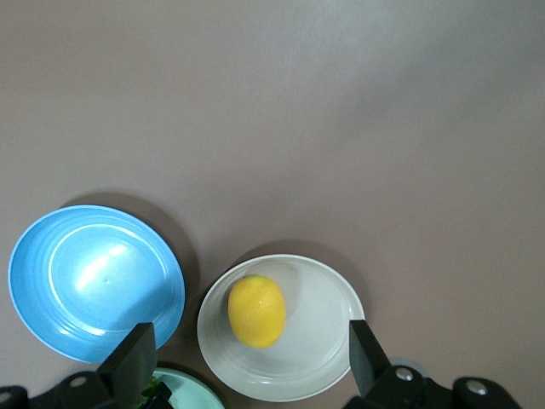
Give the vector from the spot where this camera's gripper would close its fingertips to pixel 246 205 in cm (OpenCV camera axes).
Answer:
(-2.1, -6.0, 20.9)

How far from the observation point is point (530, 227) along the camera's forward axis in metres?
0.38

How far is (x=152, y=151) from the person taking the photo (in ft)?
1.17

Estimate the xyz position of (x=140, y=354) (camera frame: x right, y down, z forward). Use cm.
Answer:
(-5.4, 6.0, 13.2)

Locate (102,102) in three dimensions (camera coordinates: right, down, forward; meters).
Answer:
(-0.181, -0.109, 0.345)

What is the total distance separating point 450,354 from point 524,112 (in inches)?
11.91

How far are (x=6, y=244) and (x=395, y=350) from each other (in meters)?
0.49

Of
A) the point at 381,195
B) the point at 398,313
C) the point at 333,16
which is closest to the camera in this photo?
the point at 333,16

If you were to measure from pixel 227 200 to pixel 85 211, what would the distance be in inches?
5.96

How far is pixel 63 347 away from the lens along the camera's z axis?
37.6cm

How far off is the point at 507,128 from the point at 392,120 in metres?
0.13

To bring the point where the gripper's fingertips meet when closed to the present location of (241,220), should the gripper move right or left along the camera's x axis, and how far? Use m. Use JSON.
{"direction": "left", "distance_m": 0.027}

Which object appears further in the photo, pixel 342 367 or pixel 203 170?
pixel 342 367

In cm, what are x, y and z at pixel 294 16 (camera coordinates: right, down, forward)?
(1.9, -18.9, 32.7)

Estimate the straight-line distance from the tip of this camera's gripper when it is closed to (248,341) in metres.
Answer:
0.20

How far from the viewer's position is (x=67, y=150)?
0.36m

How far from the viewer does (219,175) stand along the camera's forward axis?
1.197 ft

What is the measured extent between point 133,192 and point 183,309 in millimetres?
143

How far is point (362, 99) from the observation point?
34.7 centimetres

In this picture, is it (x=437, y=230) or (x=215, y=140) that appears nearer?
(x=215, y=140)

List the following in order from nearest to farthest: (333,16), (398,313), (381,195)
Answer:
1. (333,16)
2. (381,195)
3. (398,313)

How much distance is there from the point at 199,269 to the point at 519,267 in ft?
1.26

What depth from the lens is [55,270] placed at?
0.37m

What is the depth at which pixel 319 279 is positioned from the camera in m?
0.38

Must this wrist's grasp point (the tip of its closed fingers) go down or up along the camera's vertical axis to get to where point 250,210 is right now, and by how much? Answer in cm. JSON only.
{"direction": "up", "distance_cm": 5.4}

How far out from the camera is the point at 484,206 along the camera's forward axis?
375 millimetres
